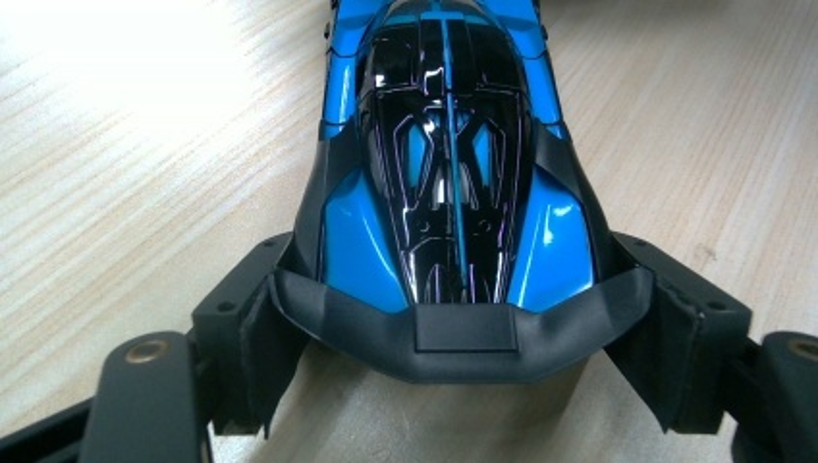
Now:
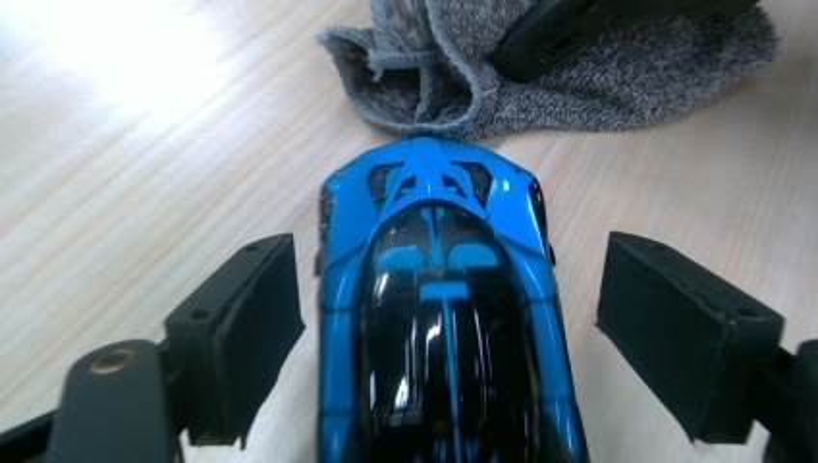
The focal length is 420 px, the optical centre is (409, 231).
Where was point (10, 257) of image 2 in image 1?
[27, 83]
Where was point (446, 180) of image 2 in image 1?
out of view
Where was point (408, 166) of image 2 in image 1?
out of view
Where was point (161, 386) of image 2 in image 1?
on the gripper
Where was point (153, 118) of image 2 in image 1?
out of view
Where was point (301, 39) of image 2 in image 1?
out of view
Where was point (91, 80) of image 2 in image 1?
out of view
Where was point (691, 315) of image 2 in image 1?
on the gripper
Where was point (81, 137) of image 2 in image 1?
out of view
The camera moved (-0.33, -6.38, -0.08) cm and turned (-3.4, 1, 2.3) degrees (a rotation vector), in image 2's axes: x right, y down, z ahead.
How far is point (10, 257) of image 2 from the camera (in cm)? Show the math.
In image 1: (27, 83)
Lens distortion: small
Without the rotation = (27, 83) rotated by (3.4, -1, -2.3) degrees = (-2, 68)
Shift in y = 68 - 257 = -189 px
Pixels from centre = 68 - 231 = -163 px
Depth = (focal length * move down - pixels from centre * move ahead) / shift = (420 * (-6.38) - (-163) * (-0.08)) / (-189) = (-2679.6 - 13.04) / (-189) = -2692.64 / (-189) = 14.2 cm
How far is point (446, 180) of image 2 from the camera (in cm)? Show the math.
In image 1: out of view, so can't triangulate
Depth by eye: about 10.5 cm
